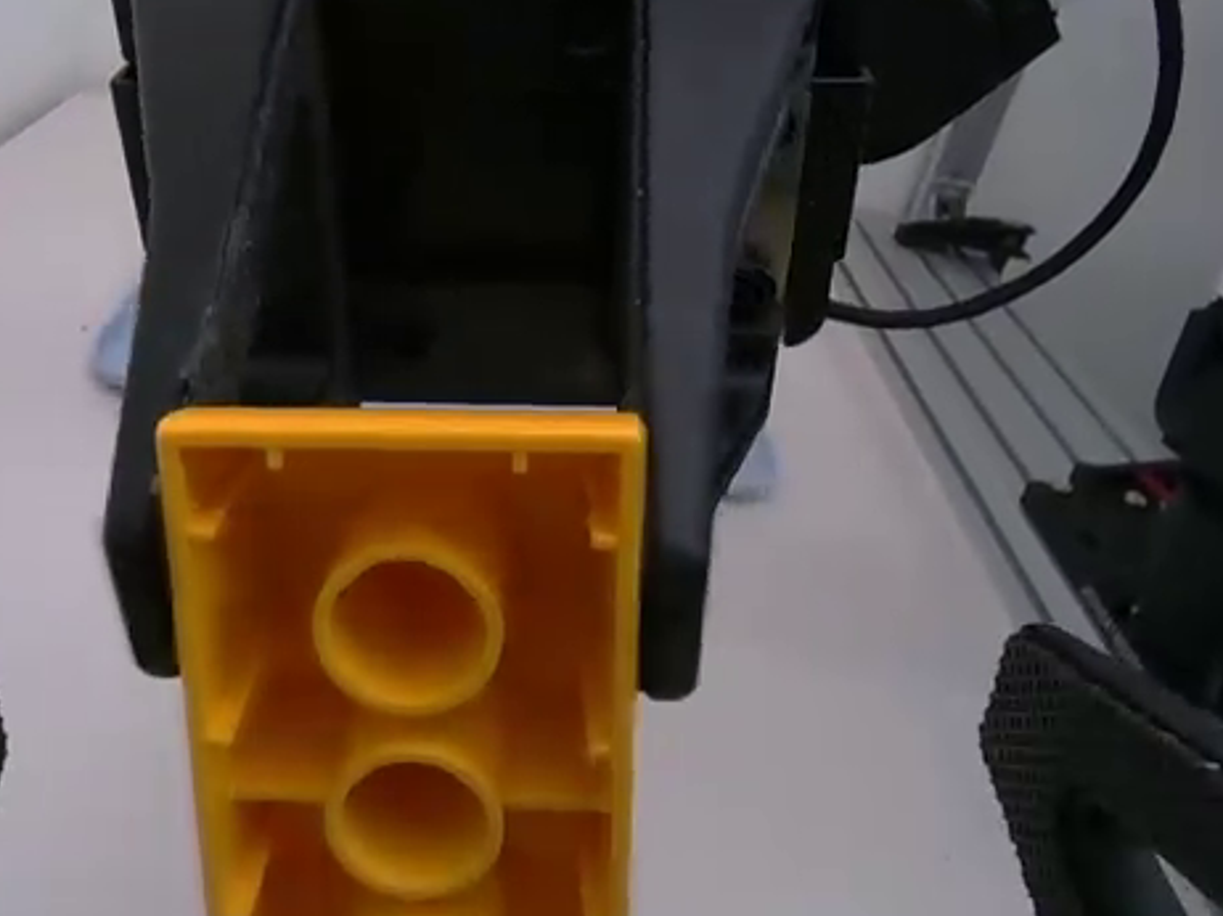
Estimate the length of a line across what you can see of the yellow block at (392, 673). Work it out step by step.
Physical size: about 2.9 cm
Endpoints: (181, 673), (634, 673)
Apparent size = 634 - 181 = 453 px
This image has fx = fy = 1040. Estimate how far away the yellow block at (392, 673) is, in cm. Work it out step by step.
Distance = focal length * physical size / apparent size = 1040 * 2.9 / 453 = 6.7 cm
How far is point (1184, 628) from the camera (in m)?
0.429
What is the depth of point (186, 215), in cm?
9.0
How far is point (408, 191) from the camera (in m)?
0.135
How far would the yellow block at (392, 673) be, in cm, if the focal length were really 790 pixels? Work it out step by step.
Distance = focal length * physical size / apparent size = 790 * 2.9 / 453 = 5.1 cm
